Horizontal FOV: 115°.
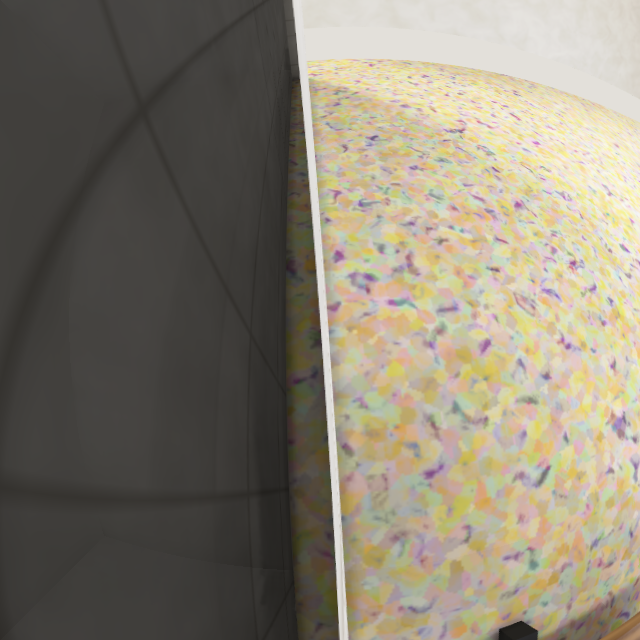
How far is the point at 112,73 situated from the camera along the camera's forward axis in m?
0.126

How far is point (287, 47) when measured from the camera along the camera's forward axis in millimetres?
1565

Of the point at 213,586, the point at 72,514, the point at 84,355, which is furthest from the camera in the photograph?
the point at 213,586

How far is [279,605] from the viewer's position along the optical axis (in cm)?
41.0

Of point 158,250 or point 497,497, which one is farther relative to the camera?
point 497,497

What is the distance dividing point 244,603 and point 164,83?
54.2 centimetres

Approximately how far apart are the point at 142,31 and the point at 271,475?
0.629 metres

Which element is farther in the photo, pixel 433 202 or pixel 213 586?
pixel 433 202

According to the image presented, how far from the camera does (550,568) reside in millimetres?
502

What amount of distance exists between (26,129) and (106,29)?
0.102 metres

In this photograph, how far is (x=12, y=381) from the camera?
0.262ft

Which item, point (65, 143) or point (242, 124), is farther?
point (242, 124)

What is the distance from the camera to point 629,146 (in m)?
1.574

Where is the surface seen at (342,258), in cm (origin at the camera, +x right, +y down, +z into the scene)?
(7.2, -19.6, 100.5)

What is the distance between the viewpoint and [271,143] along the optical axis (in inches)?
31.77

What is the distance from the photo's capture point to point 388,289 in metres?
0.939

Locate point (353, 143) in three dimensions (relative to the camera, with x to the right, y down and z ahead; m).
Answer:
(0.159, -0.836, 1.350)

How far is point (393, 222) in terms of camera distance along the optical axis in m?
1.074

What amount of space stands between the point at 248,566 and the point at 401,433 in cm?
51.5

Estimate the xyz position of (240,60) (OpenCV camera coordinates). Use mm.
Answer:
(-145, -473, 435)

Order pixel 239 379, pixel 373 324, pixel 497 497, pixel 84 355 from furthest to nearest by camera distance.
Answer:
pixel 373 324
pixel 497 497
pixel 239 379
pixel 84 355

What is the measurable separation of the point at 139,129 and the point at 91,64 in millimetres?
67

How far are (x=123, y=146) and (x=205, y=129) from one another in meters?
0.179
